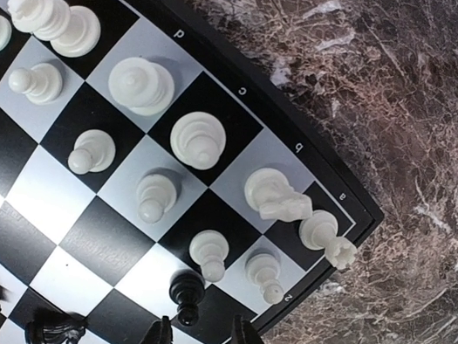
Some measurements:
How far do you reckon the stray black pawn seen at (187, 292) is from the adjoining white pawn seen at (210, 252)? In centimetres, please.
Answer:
roughly 2.1 centimetres
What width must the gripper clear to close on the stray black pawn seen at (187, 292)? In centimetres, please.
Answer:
roughly 1.5 centimetres
